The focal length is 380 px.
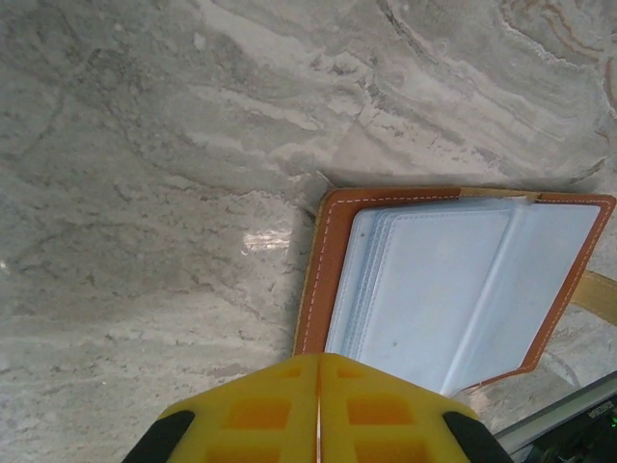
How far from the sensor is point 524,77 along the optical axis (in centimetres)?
12.6

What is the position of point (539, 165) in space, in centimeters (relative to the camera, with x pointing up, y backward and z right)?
(2.7, -15.2, 9.2)

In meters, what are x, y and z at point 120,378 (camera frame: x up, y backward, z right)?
(-0.040, -0.104, -0.053)

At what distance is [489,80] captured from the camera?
0.12m

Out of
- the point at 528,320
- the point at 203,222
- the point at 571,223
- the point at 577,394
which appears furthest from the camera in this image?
the point at 577,394

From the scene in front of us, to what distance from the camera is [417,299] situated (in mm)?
131

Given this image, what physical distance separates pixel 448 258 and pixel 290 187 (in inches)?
2.47

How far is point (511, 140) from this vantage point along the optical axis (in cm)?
13.7

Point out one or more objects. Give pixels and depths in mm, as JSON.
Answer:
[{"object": "counter", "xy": [146, 193], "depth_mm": 86}]

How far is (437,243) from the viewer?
0.403 ft

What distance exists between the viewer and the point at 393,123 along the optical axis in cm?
10.9

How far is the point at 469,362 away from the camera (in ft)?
0.57

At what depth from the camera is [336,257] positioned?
111 mm

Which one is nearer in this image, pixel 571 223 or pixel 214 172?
pixel 214 172

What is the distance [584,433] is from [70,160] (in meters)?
0.46

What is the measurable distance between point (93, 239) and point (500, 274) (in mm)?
144

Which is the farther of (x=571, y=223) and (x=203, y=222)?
(x=571, y=223)

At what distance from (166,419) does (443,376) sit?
14.0 cm
